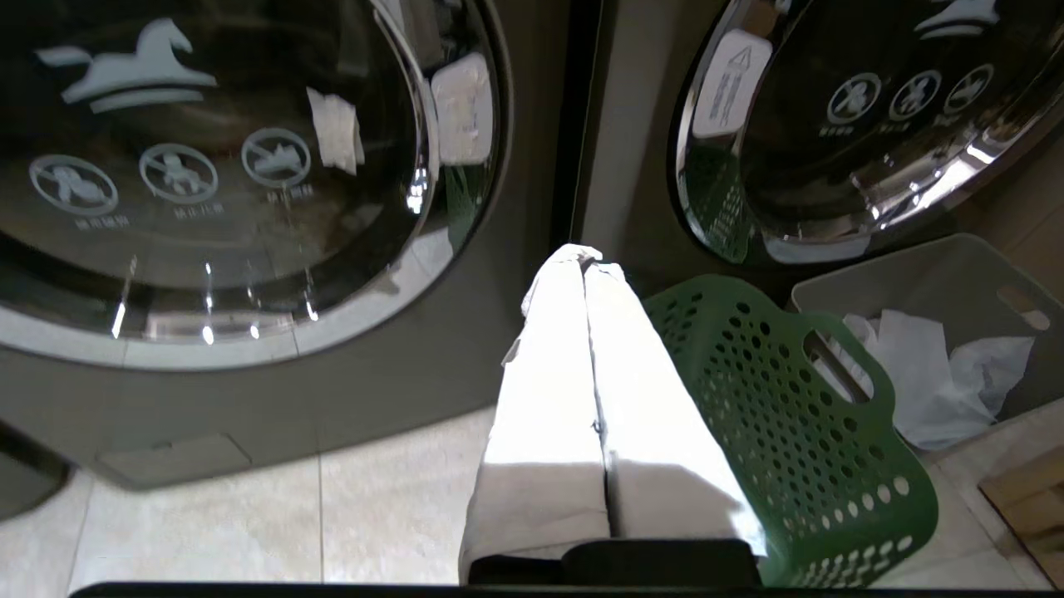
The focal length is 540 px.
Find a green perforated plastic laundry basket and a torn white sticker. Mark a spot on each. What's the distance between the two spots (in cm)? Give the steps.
Green perforated plastic laundry basket: at (829, 472), depth ≈ 66.4 cm
Torn white sticker: at (744, 51), depth ≈ 44.7 cm
Difference across the image ≈ 46.1 cm
Depth difference = 66.4 - 44.7 = 21.7 cm
Total distance = sqrt(difference across the image^2 + depth difference^2) = sqrt(46.1^2 + 21.7^2) = 51.0 cm
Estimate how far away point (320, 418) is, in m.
0.740
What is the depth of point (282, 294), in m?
0.567
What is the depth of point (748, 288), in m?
0.701
